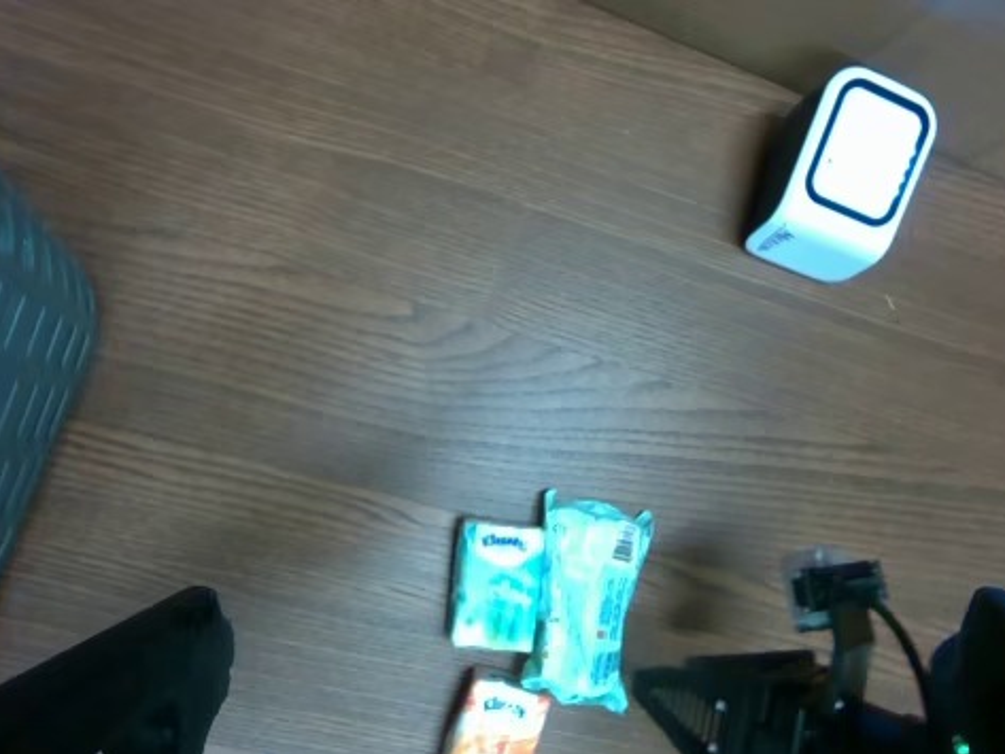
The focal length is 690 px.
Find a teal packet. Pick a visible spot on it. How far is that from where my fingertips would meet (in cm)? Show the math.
Where the fingertips would meet: at (556, 628), depth ≈ 9.5 cm
Teal packet: at (595, 538), depth ≈ 44.5 cm
Forward = object depth − fingertip depth = 44.5 − 9.5 = 35.0 cm
Right of the fingertips ≈ 2.2 cm
Down from the fingertips ≈ 6.5 cm
Straight-line distance = √(forward² + right² + down²) = √(35.0² + 2.2² + 6.5²) = 35.7 cm
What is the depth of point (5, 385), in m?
0.295
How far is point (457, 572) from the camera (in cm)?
42.1
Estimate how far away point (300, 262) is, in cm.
43.4
